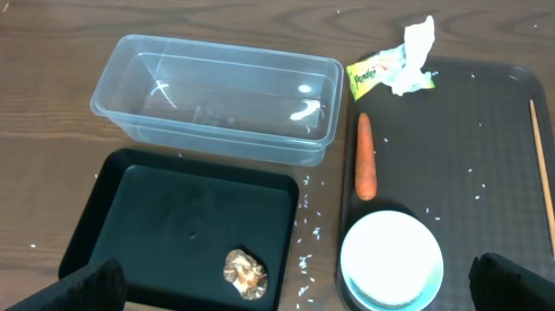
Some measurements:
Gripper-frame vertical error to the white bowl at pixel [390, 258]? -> 25.8 centimeters down
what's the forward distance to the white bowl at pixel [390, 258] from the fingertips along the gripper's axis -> around 27.8 centimeters
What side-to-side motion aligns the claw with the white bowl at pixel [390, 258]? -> 11.4 centimeters right
